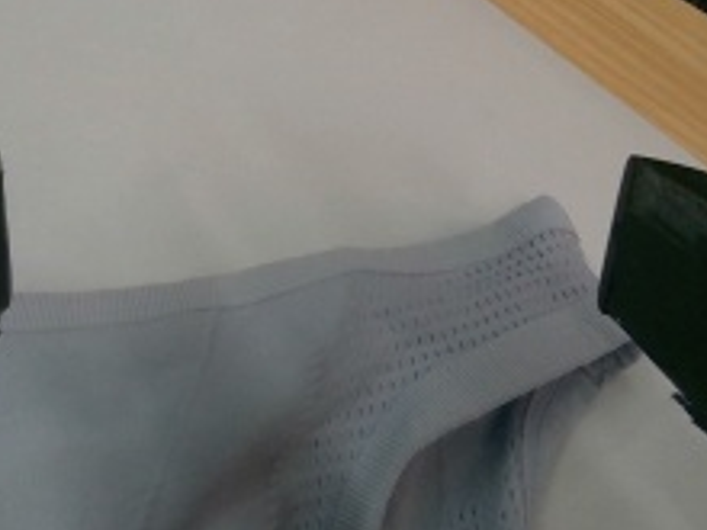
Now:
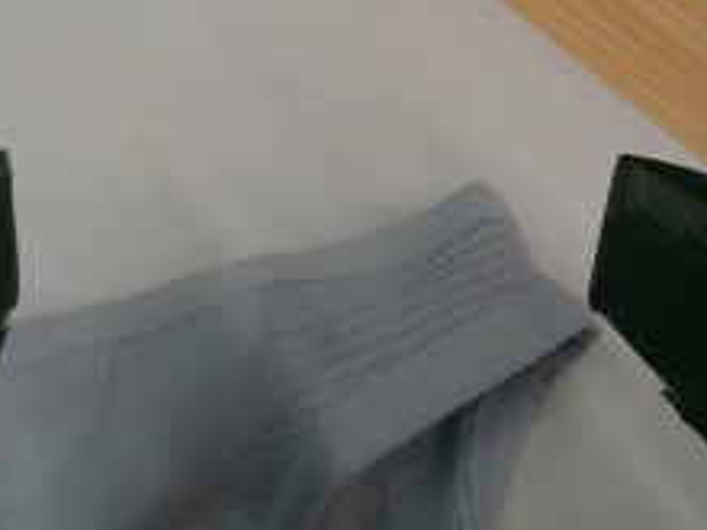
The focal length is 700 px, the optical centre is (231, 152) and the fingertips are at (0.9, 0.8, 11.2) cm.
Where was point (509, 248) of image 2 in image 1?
[573, 257]
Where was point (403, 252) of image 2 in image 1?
[476, 254]
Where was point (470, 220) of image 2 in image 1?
[539, 229]
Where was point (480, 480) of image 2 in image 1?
[530, 472]
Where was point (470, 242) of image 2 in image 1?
[538, 249]
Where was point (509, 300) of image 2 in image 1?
[572, 303]
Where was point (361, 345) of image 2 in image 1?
[436, 331]
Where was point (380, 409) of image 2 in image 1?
[449, 392]
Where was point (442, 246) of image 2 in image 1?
[512, 251]
